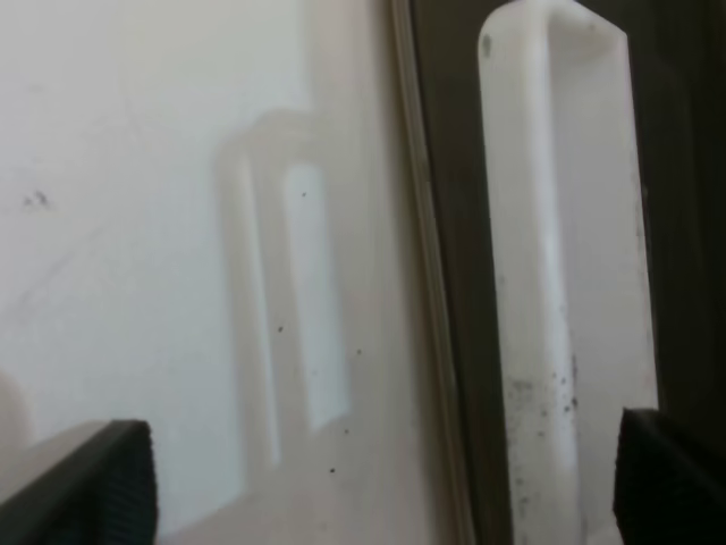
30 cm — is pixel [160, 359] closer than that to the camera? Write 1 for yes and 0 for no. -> 1
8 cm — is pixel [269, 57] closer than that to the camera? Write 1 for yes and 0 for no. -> 0
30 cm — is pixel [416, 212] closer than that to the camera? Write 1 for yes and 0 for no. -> 1
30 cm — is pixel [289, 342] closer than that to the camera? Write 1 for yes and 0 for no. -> 1
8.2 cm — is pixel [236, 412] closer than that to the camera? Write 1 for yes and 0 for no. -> 0
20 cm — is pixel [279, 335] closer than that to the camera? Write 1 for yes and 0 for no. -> 1
